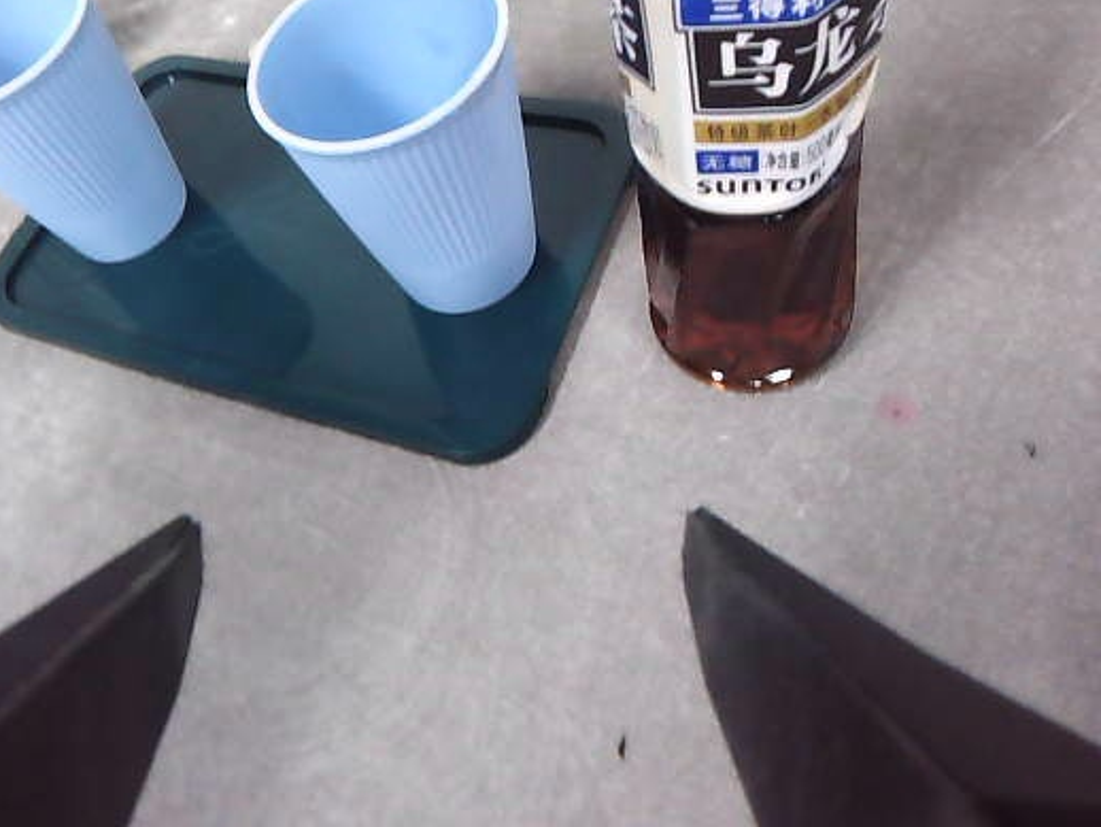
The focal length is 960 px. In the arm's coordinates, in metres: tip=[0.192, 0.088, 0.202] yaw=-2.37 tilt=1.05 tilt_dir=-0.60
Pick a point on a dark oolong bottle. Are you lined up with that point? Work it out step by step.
Dark oolong bottle: pixel (759, 105)
Where the gripper would land if lowered straight down: (646, 808)
Gap right in the image ~ 0.056 m
Gap up in the image ~ 0.108 m
Image right, in the arm's axes = (cos(yaw), sin(yaw)) = (cos(-2.37), sin(-2.37)) = (-0.717, -0.697)
Image up, in the arm's axes = (-sin(yaw), cos(yaw)) = (0.697, -0.717)
Move = gap right * image right + gap up * image up = 0.056 * (-0.717, -0.697) + 0.108 * (0.697, -0.717) = (0.035, -0.116) m
Target = tip + move = (0.192, 0.088) + (0.035, -0.116) = (0.227, -0.028) m
Length of the move = sqrt(0.035**2 + (-0.116)**2) = 0.121 m
Lined up (within 0.02 m)? 0.121 >= 0.02, so no
